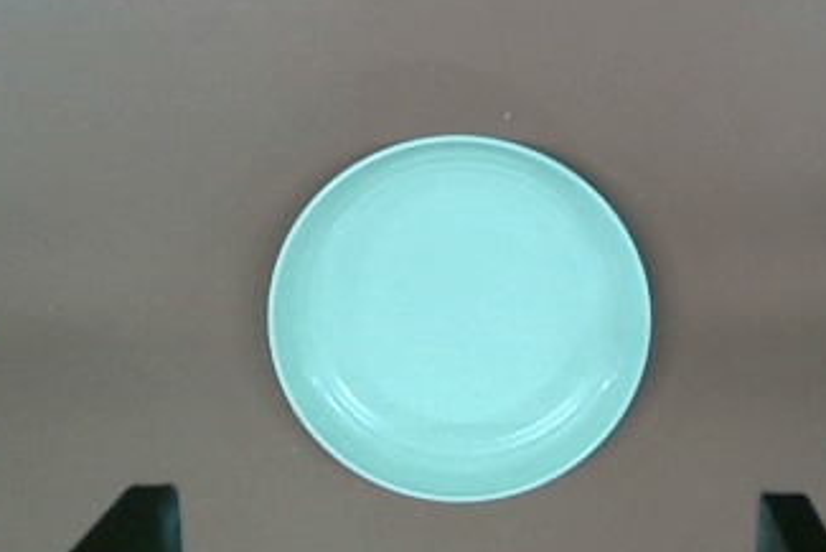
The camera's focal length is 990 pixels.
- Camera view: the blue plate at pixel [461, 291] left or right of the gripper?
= left
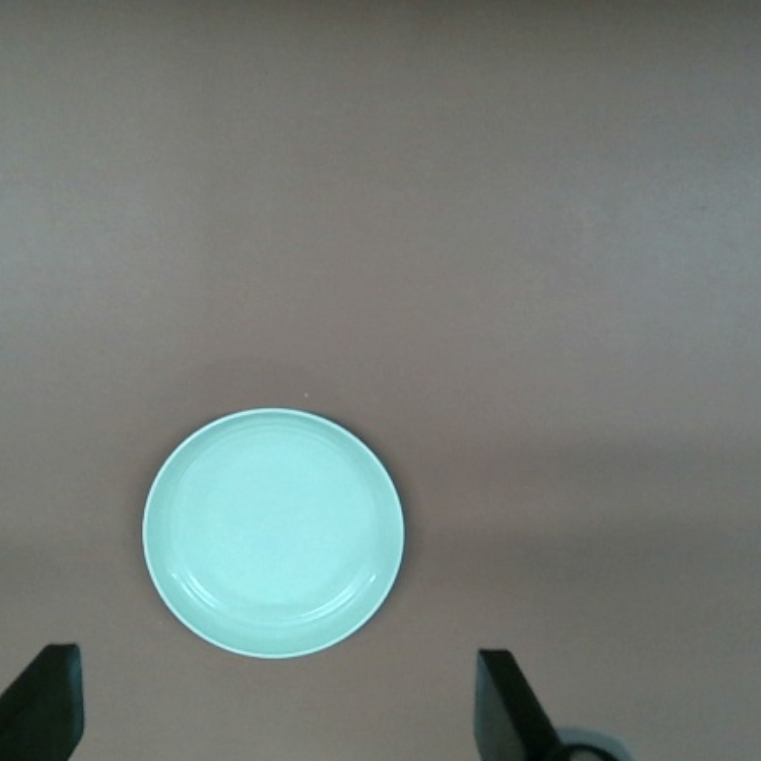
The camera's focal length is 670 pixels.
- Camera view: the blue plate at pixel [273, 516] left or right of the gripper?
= left
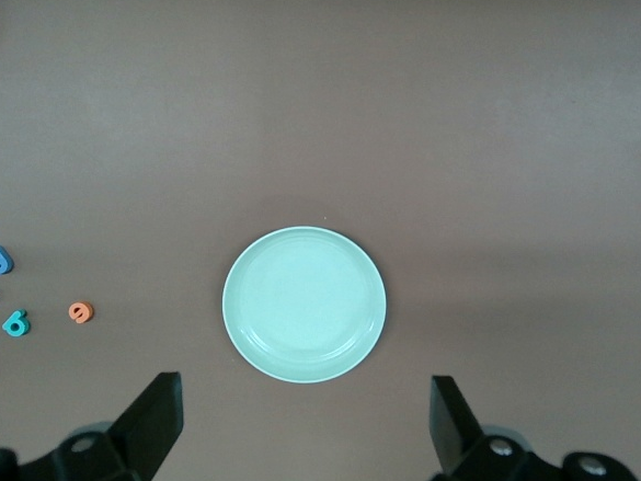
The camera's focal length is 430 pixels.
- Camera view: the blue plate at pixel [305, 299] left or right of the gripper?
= left
